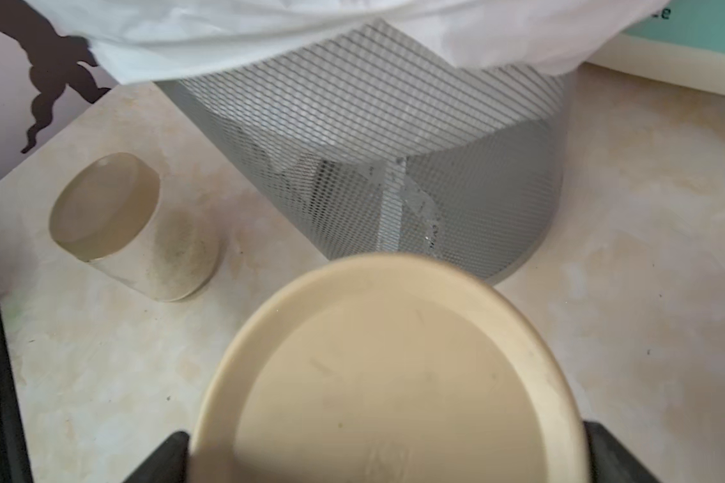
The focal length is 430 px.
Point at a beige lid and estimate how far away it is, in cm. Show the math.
Position in the image: (374, 370)
Edge pixels: (195, 430), (583, 430)
Size in pixels = 583 − 195 = 388 px
Real size ≈ 7.6 cm
Distance from the camera = focal length × real size / size in pixels = 430 × 7.6 / 388 = 8.4 cm
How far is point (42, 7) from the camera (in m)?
0.136
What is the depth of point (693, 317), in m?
0.271
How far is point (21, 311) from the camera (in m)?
0.460
